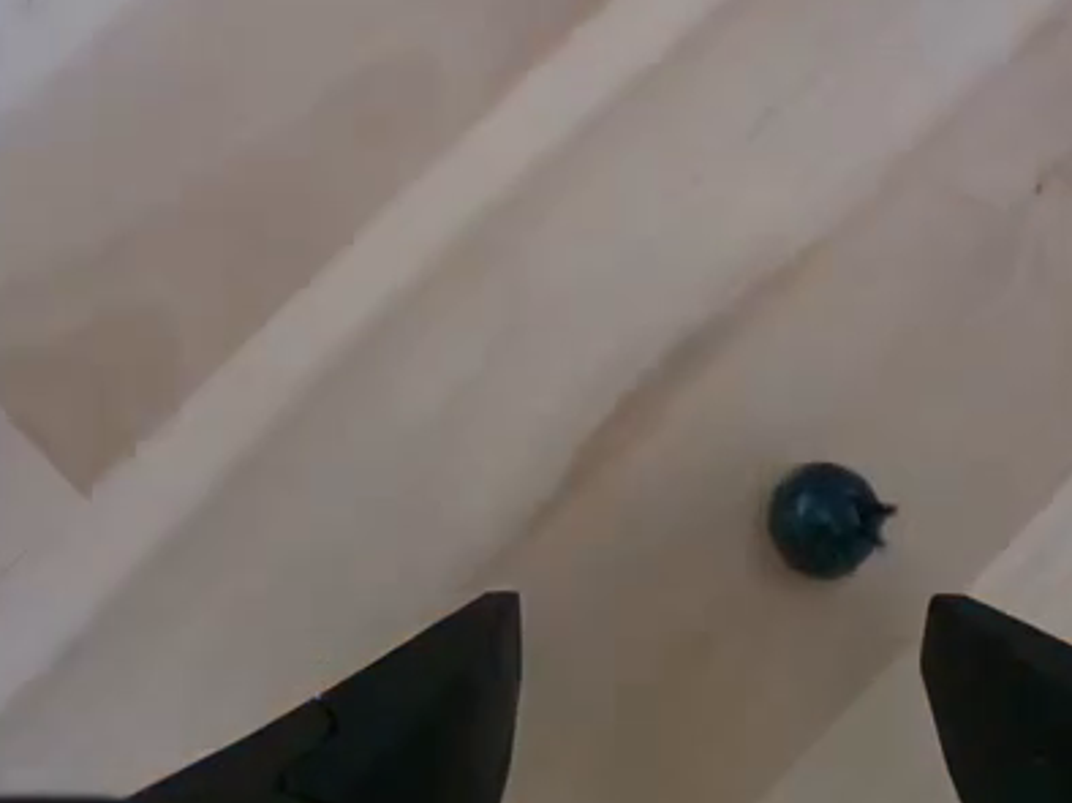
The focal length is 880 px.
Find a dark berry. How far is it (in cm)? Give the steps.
Position in the image: (828, 518)
Endpoints: (781, 478), (864, 561)
Size in the image = √((864 - 781)² + (561 - 478)²) = 117 px
Physical size ≈ 1.7 cm
Depth = focal length × physical size / size in the image = 880 × 1.7 / 117 = 12.8 cm
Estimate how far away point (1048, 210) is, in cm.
13.2
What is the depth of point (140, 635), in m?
0.123
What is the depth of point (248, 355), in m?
0.128
